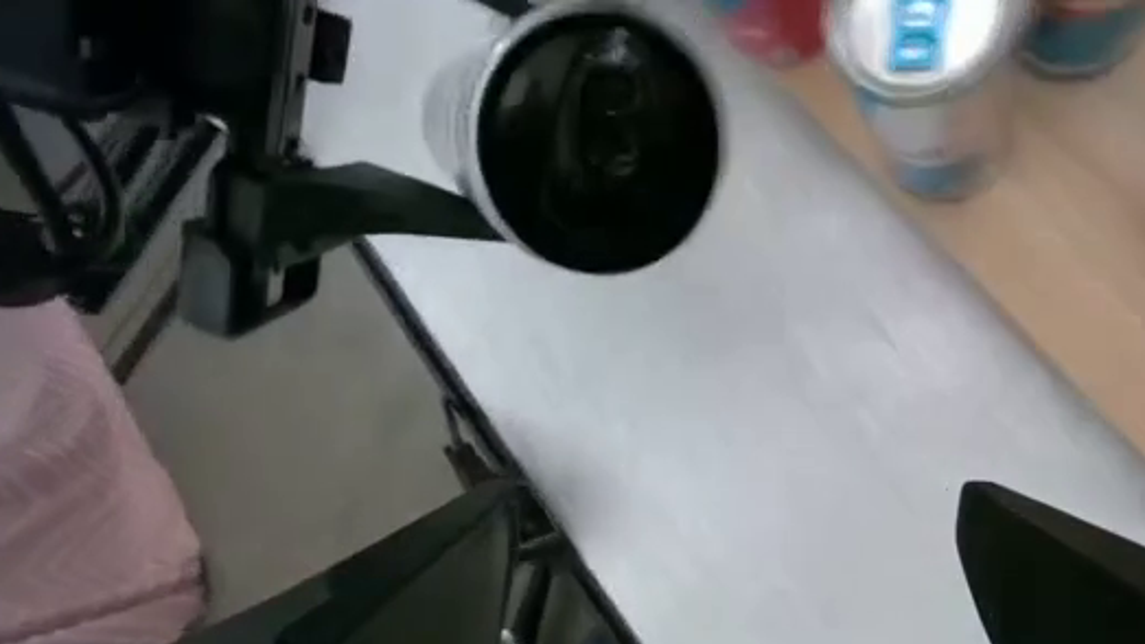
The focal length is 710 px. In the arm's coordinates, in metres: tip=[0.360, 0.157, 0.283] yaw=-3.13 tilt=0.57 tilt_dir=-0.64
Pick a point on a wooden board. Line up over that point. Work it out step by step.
Wooden board: pixel (1102, 244)
Where the gripper would land: (954, 420)
Gap right in the picture ≈ 0.061 m
Gap up in the picture ≈ 0.076 m
Picture right, in the arm's axes = (cos(yaw), sin(yaw)) = (cos(-3.13), sin(-3.13)) = (-1.000, -0.012)
Picture up, in the arm's axes = (-sin(yaw), cos(yaw)) = (0.012, -1.000)
Move = gap right × picture right + gap up × picture up = 0.061 × (-1.000, -0.012) + 0.076 × (0.012, -1.000) = (-0.060, -0.077) m
Goal = tip + move = (0.360, 0.157) + (-0.060, -0.077) = (0.300, 0.080) m
Distance to move = √((-0.060)² + (-0.077)²) = 0.098 m
Lined up before moving (within 0.02 m)? 0.098 ≥ 0.02, so no
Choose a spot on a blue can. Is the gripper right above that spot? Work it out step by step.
Blue can: pixel (1082, 40)
Where the gripper would land: (954, 420)
Gap right in the picture ≈ 0.052 m
Gap up in the picture ≈ 0.145 m
Picture right, in the arm's axes = (cos(yaw), sin(yaw)) = (cos(-3.13), sin(-3.13)) = (-1.000, -0.012)
Picture up, in the arm's axes = (-sin(yaw), cos(yaw)) = (0.012, -1.000)
Move = gap right × picture right + gap up × picture up = 0.052 × (-1.000, -0.012) + 0.145 × (0.012, -1.000) = (-0.050, -0.146) m
Goal = tip + move = (0.360, 0.157) + (-0.050, -0.146) = (0.310, 0.011) m
Distance to move = √((-0.050)² + (-0.146)²) = 0.154 m
Lined up (within 0.02 m)? 0.154 ≥ 0.02, so no
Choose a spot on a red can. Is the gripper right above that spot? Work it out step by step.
Red can: pixel (789, 36)
Where the gripper would land: (954, 420)
Gap right in the picture ≈ -0.060 m
Gap up in the picture ≈ 0.171 m
Picture right, in the arm's axes = (cos(yaw), sin(yaw)) = (cos(-3.13), sin(-3.13)) = (-1.000, -0.012)
Picture up, in the arm's axes = (-sin(yaw), cos(yaw)) = (0.012, -1.000)
Move = gap right × picture right + gap up × picture up = -0.060 × (-1.000, -0.012) + 0.171 × (0.012, -1.000) = (0.062, -0.170) m
Goal = tip + move = (0.360, 0.157) + (0.062, -0.170) = (0.422, -0.013) m
Distance to move = √(0.062² + (-0.170)²) = 0.181 m
Lined up (within 0.02 m)? 0.181 ≥ 0.02, so no
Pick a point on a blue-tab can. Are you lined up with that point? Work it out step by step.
Blue-tab can: pixel (920, 51)
Where the gripper would land: (954, 420)
Gap right in the picture ≈ 0.008 m (as if seen from straight overhead; perspective puts the point's pixel left of the landing spot)
Gap up in the picture ≈ 0.112 m
Picture right, in the arm's axes = (cos(yaw), sin(yaw)) = (cos(-3.13), sin(-3.13)) = (-1.000, -0.012)
Picture up, in the arm's axes = (-sin(yaw), cos(yaw)) = (0.012, -1.000)
Move = gap right × picture right + gap up × picture up = 0.008 × (-1.000, -0.012) + 0.112 × (0.012, -1.000) = (-0.007, -0.112) m
Goal = tip + move = (0.360, 0.157) + (-0.007, -0.112) = (0.353, 0.045) m
Distance to move = √((-0.007)² + (-0.112)²) = 0.112 m
Lined up (within 0.02 m)? 0.112 ≥ 0.02, so no
